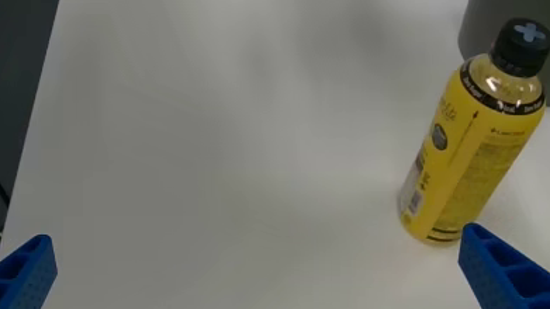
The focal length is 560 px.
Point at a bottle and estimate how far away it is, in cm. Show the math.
Location: (484, 114)
Opposite edges: (439, 105), (516, 155)
Size in pixels = √((516 − 439)² + (155 − 105)²) = 92 px
Physical size ≈ 5.8 cm
Distance from the camera = focal length × physical size ÷ size in pixels = 560 × 5.8 ÷ 92 = 35.3 cm
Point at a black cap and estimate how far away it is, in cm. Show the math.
Location: (525, 48)
Opposite edges: (508, 73), (535, 21)
Size in pixels = √((535 − 508)² + (73 − 21)²) = 59 px
Physical size ≈ 3.6 cm
Distance from the camera = focal length × physical size ÷ size in pixels = 560 × 3.6 ÷ 59 = 34.2 cm
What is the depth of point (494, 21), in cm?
54.8
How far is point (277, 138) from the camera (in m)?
0.53
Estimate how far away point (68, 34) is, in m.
0.60
